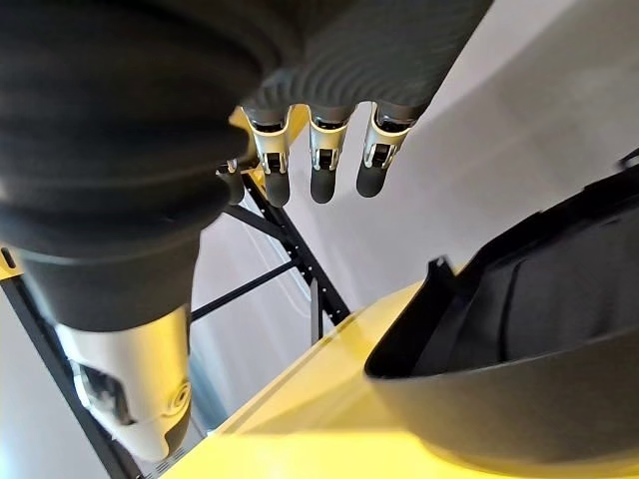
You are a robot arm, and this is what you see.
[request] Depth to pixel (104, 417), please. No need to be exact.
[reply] About 9cm from the camera.
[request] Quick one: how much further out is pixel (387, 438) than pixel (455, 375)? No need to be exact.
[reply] By about 6cm.
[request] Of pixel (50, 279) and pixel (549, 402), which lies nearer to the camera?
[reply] The closer one is pixel (50, 279).
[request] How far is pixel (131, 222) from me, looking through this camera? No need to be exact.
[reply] Pixel (131, 222) sits about 6cm away.
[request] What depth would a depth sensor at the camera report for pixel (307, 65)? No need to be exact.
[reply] The camera is 7cm from pixel (307, 65).
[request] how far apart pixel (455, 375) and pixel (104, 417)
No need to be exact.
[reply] About 12cm apart.
